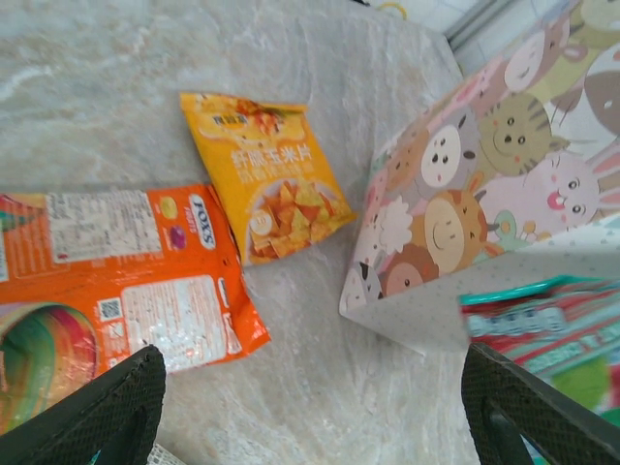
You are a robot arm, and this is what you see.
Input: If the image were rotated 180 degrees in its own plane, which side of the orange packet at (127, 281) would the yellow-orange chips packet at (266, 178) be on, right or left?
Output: Left
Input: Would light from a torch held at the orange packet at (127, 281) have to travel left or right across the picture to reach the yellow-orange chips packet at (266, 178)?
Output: Right
